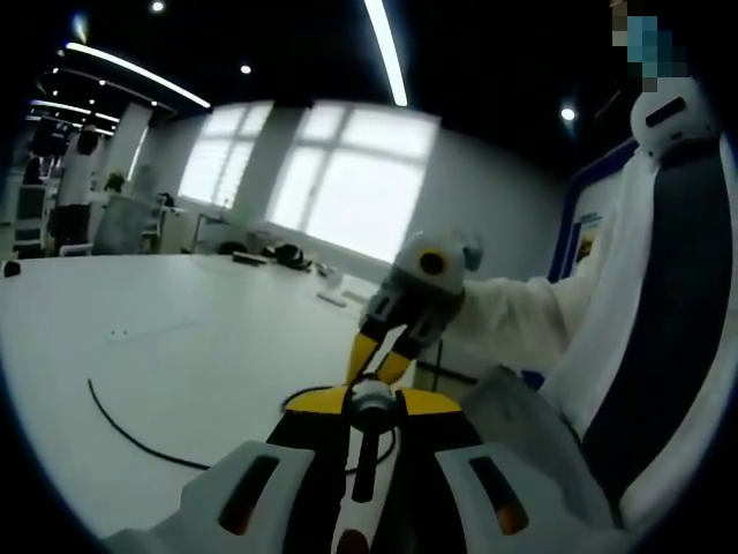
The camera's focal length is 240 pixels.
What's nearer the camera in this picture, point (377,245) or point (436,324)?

point (436,324)

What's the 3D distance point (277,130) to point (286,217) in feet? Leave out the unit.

4.1

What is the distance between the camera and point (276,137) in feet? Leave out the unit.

8.6

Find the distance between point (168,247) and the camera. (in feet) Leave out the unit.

8.1

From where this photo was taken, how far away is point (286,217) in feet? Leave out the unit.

8.9

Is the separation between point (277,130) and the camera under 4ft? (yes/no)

No

